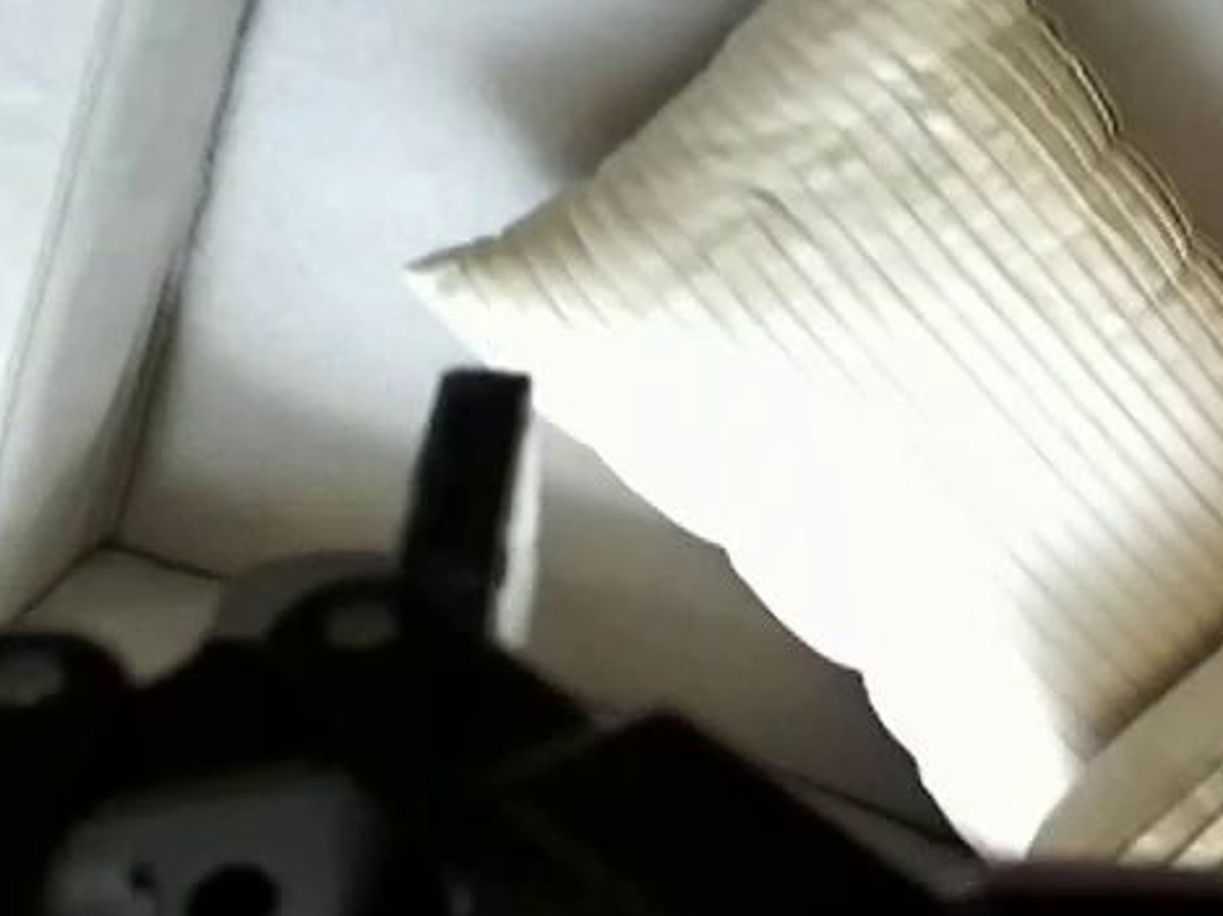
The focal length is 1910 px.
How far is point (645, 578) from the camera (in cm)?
92.2
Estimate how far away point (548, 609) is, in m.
0.93
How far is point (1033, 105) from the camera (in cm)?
76.1
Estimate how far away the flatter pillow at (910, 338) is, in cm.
78.8
